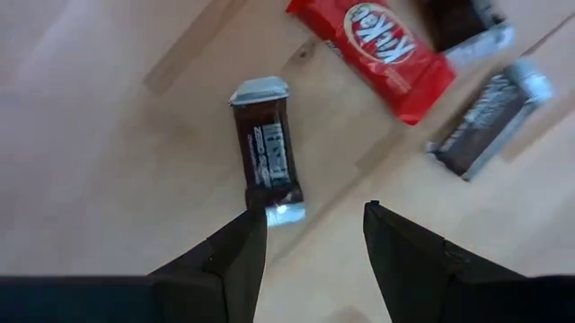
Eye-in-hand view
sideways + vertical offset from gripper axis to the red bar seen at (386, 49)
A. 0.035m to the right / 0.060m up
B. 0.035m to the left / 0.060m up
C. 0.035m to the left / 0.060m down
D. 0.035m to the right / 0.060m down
A. 0.035m to the right / 0.060m up
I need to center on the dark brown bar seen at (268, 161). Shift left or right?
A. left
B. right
A. left
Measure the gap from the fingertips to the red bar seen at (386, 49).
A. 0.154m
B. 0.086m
B. 0.086m
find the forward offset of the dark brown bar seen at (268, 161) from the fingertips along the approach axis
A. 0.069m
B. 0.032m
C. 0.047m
C. 0.047m
